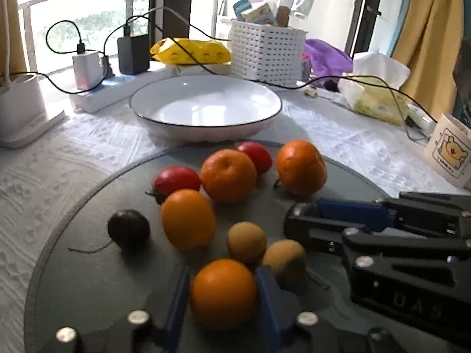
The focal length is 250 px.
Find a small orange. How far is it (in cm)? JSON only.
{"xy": [223, 292], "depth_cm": 10.1}
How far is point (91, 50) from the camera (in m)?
0.272
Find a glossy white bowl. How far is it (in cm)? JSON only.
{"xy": [206, 106], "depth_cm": 29.0}
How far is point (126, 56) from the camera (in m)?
0.310
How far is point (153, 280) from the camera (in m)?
0.136
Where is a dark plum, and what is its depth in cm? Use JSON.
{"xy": [129, 229], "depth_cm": 13.5}
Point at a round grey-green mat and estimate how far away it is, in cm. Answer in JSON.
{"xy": [94, 280], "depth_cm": 13.0}
